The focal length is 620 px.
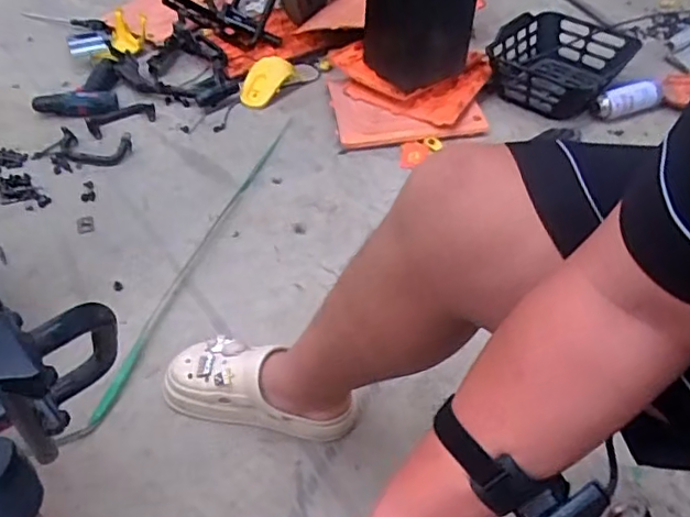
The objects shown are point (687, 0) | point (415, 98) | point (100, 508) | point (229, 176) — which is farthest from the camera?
point (687, 0)

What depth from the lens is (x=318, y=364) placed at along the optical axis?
27.34 inches

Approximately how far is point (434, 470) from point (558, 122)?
3.639 feet

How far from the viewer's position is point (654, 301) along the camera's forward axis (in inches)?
13.75

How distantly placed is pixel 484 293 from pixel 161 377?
60.2 centimetres

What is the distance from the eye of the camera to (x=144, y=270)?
1041mm

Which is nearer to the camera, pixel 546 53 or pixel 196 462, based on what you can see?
pixel 196 462

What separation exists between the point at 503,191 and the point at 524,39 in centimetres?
123.3

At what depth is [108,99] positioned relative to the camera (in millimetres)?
1364

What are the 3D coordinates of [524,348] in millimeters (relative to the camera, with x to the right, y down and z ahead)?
(112, 56, 394)

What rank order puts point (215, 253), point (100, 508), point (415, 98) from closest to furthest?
point (100, 508) < point (215, 253) < point (415, 98)

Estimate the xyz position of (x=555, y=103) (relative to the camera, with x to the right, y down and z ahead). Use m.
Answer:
(0.481, -0.354, 1.431)

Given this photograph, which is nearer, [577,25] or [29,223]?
[29,223]

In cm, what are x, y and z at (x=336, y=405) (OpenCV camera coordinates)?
(-1.2, 19.1, 81.5)

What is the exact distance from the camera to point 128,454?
82.8cm

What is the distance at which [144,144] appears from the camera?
1282 millimetres

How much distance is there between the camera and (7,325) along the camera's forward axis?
0.38m

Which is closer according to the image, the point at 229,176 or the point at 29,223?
the point at 29,223

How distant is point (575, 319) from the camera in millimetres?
374

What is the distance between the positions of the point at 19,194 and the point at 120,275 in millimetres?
303

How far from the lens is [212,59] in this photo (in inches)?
58.01

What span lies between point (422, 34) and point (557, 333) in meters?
1.07

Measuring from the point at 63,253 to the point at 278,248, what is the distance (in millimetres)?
374
